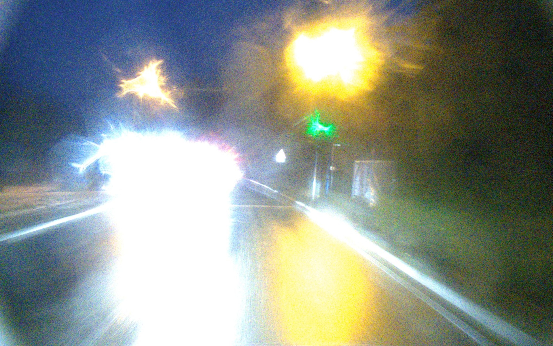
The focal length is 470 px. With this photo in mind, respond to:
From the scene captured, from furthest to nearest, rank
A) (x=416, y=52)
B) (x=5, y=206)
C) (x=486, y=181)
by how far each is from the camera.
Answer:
(x=5, y=206) > (x=416, y=52) > (x=486, y=181)

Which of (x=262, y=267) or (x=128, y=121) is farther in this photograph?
(x=128, y=121)

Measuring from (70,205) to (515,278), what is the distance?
14.5 meters

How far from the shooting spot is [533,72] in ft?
22.7

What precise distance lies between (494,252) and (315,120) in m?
34.2

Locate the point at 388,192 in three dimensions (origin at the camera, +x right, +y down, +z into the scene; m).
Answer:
(2.84, 0.55, 12.25)

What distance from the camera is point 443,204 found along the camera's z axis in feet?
29.5

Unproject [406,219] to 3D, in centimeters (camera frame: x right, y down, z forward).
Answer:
(297, 112, 1105)

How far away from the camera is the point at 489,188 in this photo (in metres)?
7.05

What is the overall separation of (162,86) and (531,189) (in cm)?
2259

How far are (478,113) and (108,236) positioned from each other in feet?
26.0

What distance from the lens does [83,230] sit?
36.9 ft

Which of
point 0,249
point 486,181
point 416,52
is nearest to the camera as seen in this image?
point 486,181

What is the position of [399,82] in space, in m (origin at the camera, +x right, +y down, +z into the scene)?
(8.05, -5.69, 31.64)

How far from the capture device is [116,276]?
251 inches

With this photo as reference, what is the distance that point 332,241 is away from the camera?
32.8 feet

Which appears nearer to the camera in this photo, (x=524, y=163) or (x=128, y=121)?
(x=524, y=163)

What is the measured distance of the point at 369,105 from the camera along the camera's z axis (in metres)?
31.6

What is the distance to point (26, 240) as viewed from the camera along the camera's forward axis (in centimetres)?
946

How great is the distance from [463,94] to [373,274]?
2902 mm

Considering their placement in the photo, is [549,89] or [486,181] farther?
[486,181]

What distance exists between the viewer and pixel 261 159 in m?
41.0

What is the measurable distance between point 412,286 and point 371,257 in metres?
1.82
